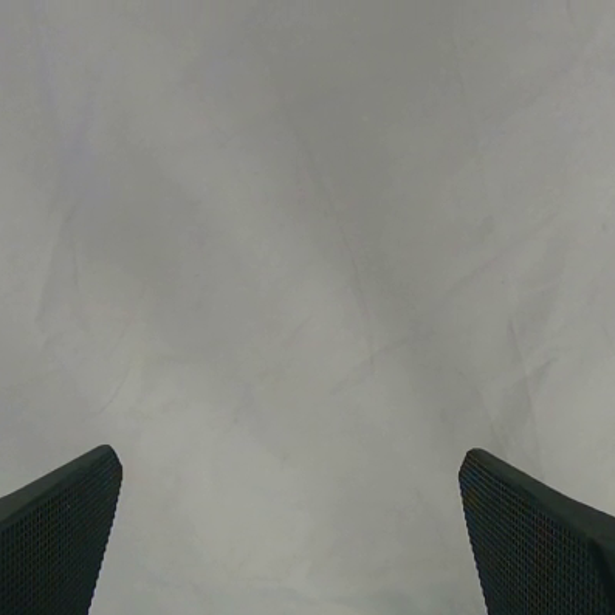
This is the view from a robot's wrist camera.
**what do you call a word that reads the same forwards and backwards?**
it's called a palindrome.

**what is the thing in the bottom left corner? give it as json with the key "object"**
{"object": "gripper finger"}

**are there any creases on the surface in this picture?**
yes, there are some faint creases on it.

**how far till the fingertips are even with the beige cloth at 284,233
Measure in meters. A rough figure will do.**
0.19 meters

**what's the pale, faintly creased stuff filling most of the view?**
looks like a grey cloth or sheet

